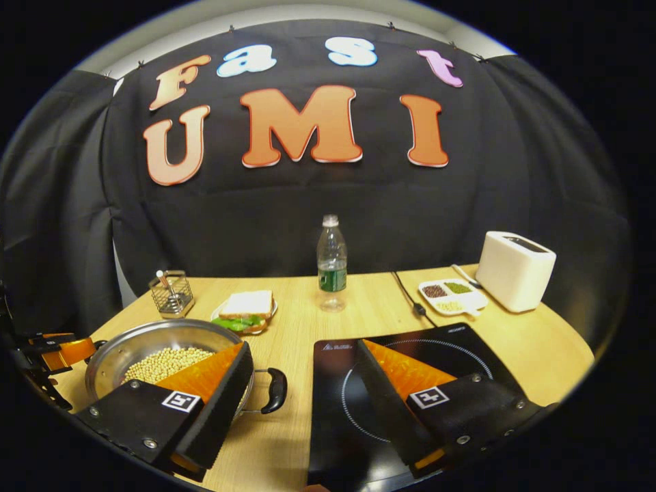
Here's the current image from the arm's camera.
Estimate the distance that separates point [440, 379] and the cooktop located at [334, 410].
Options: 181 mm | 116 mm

181 mm

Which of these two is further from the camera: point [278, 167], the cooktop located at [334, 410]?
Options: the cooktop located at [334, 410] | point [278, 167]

point [278, 167]

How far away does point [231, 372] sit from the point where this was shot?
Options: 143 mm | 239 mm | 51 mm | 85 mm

85 mm

